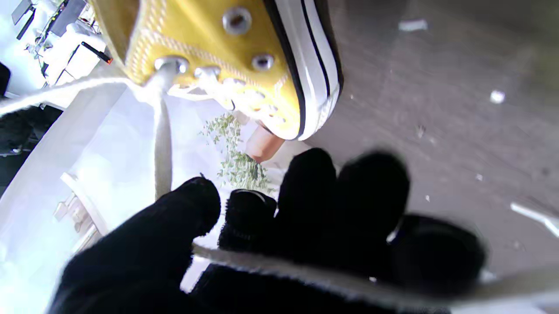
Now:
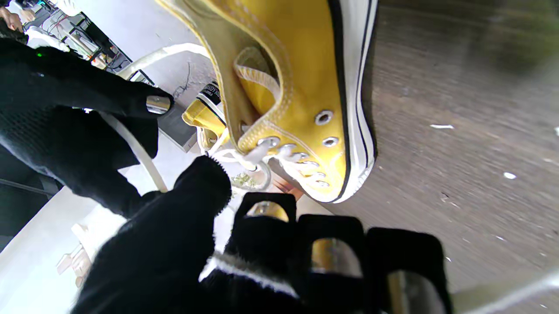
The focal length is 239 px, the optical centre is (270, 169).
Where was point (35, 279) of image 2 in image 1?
[36, 226]
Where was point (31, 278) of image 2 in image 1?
[32, 225]
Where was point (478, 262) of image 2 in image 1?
[455, 202]
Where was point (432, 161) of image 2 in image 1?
[405, 83]
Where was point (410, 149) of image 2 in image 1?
[380, 70]
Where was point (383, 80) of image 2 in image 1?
out of view
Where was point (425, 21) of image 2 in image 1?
out of view
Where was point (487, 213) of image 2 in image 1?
[467, 149]
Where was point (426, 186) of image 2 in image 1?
[402, 119]
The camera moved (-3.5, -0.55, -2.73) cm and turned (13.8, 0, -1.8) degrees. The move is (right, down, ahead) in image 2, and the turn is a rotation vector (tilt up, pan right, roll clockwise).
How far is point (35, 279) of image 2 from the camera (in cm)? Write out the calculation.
In image 1: (36, 226)
Lens distortion: too large to triangulate
Depth ≈ 70.7 cm
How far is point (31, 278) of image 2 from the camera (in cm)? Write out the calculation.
In image 1: (32, 225)
Lens distortion: too large to triangulate
Depth ≈ 71.1 cm
